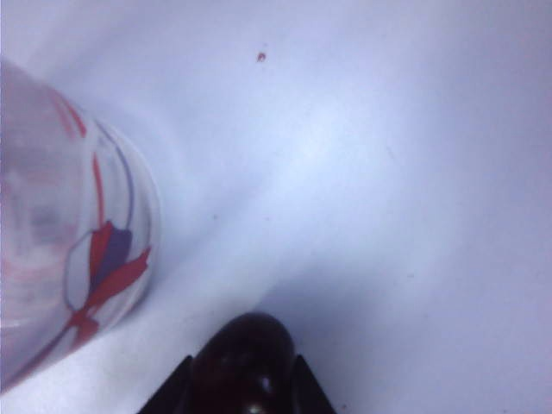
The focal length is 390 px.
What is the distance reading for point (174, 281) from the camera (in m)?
0.12

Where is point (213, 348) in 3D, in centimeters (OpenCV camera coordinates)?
(-1.6, 3.4, 9.3)

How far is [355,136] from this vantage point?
115 mm

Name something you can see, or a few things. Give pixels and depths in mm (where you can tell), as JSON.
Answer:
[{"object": "dark glossy cherry", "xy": [246, 346], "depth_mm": 93}, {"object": "glass", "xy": [60, 242]}]

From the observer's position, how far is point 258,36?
11.8 centimetres

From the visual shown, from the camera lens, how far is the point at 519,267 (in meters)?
0.11

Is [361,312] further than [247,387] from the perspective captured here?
Yes

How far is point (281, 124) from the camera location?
0.381ft

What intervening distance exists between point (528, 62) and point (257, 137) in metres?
0.08

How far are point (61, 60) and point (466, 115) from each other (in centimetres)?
12.2

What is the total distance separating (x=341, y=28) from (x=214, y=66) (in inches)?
1.56

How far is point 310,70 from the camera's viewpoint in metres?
0.12

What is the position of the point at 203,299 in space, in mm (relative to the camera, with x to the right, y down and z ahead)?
(-22, 27, 114)

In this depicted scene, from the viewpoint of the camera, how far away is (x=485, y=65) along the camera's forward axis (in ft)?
0.37

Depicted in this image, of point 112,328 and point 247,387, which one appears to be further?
point 112,328

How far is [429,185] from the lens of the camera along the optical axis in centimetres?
11.3

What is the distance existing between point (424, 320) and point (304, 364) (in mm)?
40

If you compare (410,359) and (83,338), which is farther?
(410,359)
